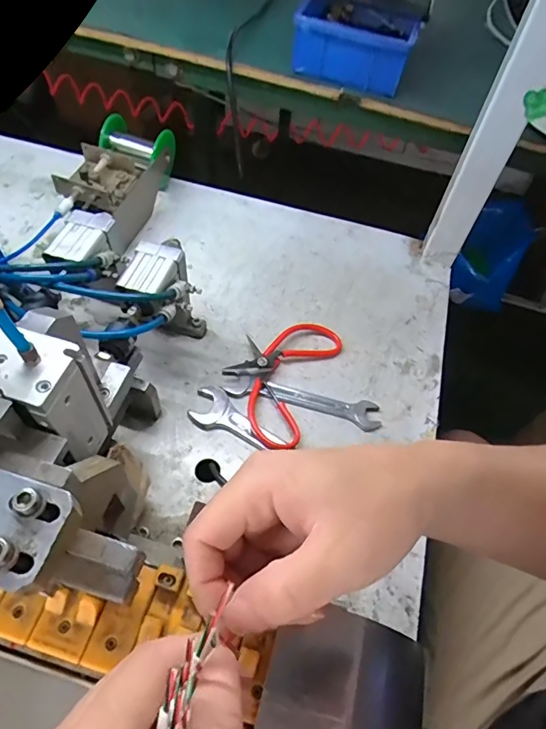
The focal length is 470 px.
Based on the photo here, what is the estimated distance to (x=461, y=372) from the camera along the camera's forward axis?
1691 millimetres

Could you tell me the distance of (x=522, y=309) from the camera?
4.674ft

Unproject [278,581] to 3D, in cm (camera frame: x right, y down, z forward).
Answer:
(0.2, 8.2, 17.8)

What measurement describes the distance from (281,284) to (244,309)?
0.057m

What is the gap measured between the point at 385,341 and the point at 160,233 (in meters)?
0.314

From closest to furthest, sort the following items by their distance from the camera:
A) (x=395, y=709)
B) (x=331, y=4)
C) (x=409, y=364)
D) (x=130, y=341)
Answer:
(x=395, y=709) → (x=130, y=341) → (x=409, y=364) → (x=331, y=4)

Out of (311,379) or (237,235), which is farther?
(237,235)

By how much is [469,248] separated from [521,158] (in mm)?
199

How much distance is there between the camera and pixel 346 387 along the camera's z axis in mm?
486

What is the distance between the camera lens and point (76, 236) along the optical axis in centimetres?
43.3

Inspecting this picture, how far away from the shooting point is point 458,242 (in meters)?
0.588

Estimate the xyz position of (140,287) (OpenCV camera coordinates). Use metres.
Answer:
(-0.114, -0.066, 0.404)

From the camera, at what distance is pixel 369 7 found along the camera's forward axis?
749 mm

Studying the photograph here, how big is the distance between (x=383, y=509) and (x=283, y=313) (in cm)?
36.6

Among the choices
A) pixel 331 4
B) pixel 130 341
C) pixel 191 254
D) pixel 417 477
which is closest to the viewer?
pixel 417 477

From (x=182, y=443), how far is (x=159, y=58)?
516mm

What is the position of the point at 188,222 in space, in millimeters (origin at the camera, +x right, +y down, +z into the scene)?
(-112, -187, 620)

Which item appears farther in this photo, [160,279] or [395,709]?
[160,279]

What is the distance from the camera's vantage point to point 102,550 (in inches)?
8.71

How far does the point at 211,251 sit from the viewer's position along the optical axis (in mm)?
594

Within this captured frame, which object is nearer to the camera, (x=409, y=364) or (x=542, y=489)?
(x=542, y=489)

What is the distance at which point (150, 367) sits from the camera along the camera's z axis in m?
0.483

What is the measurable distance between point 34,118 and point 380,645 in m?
2.116
